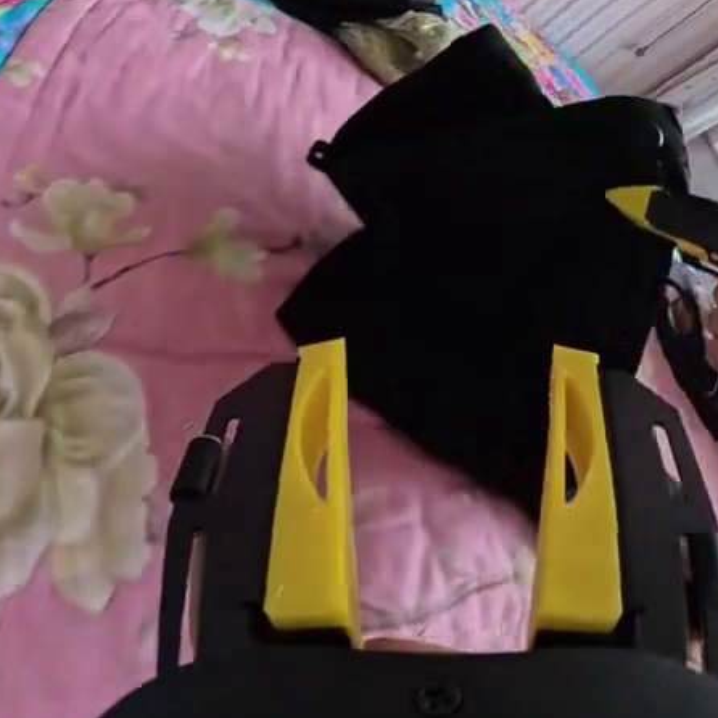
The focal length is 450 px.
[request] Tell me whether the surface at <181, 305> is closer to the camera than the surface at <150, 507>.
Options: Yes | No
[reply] No
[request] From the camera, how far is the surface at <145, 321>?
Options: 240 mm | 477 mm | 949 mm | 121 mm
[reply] 240 mm
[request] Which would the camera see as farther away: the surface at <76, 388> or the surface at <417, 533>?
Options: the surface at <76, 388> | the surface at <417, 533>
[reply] the surface at <417, 533>
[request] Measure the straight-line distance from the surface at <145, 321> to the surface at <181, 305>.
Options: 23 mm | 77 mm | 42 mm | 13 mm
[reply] 23 mm
